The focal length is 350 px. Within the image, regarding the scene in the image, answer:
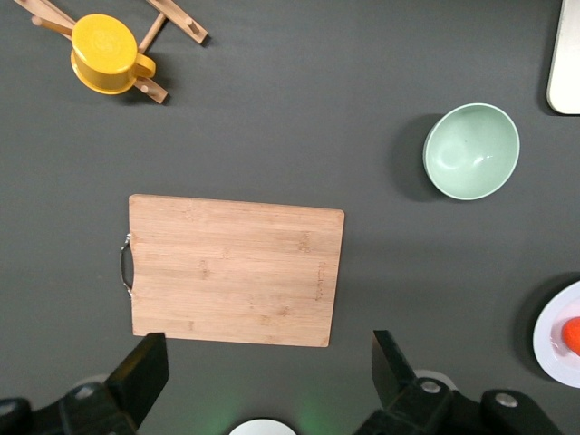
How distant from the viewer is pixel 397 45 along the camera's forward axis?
1.671ft

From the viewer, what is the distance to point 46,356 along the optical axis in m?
0.604

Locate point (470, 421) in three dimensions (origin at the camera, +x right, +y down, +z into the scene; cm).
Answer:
(5.0, 5.6, 9.8)

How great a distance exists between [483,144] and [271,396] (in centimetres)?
55.5

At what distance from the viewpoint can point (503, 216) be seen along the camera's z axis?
1.878 ft

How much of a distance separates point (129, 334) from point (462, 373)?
60.0 cm

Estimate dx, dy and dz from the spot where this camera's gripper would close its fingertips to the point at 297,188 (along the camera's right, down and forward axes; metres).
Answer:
(0.018, -0.113, 0.388)

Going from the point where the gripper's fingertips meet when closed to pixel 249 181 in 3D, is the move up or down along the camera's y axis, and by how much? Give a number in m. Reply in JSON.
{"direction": "up", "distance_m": 0.124}

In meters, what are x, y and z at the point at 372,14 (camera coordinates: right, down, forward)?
(0.113, -0.296, 0.499)

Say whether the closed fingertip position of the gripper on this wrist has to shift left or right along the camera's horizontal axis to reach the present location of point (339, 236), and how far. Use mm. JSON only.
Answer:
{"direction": "right", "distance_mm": 84}

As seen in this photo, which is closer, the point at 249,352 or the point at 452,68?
the point at 452,68

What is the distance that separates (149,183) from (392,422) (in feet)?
1.744

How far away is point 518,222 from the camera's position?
576 mm

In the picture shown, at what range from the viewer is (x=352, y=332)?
2.007 feet

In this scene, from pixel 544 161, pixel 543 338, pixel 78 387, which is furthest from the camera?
pixel 543 338

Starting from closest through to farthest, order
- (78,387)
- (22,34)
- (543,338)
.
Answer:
(78,387) → (22,34) → (543,338)

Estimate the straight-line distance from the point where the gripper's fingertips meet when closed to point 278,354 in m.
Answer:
0.484

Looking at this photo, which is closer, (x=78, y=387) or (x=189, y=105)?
(x=78, y=387)

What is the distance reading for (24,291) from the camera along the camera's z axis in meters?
0.576

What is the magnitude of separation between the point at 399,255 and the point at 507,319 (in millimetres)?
237

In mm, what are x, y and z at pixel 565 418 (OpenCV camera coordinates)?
(521, 377, 670)

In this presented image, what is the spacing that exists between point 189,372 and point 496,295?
1.817ft

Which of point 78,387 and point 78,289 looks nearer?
point 78,387

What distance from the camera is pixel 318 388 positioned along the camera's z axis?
2.084 feet

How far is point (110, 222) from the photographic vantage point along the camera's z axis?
1.818ft

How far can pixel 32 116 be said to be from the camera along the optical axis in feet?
1.689

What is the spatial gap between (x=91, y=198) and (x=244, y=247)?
0.250 m
